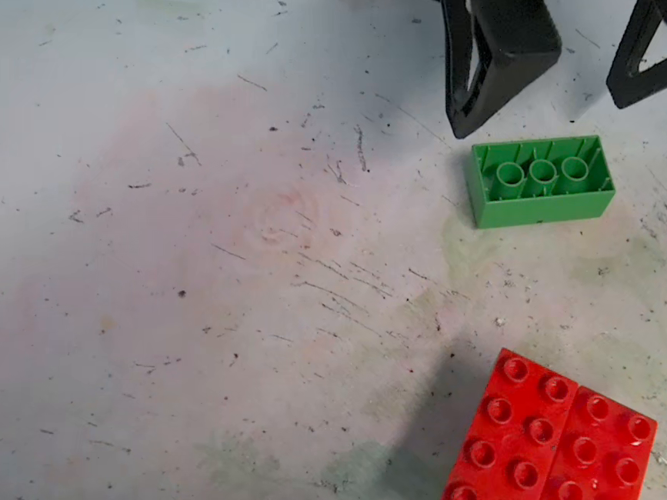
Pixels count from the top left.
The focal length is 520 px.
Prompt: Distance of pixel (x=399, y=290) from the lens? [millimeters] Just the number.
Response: 237

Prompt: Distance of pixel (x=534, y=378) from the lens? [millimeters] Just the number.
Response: 174

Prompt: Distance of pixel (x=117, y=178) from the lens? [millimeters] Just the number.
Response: 280

